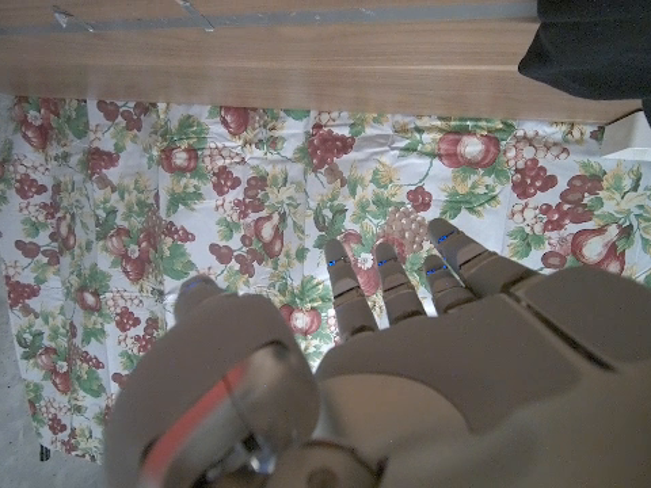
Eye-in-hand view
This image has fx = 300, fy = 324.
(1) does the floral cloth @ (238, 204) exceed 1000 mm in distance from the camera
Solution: no
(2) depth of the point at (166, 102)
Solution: 615 mm
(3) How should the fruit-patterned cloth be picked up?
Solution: Pinch an edge and lift gently
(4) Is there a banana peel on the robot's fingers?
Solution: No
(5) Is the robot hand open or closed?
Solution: Open
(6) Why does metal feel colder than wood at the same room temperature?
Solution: Metal conducts heat away from your skin faster than wood does.
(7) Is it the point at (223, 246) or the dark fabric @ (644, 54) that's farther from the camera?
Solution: the point at (223, 246)
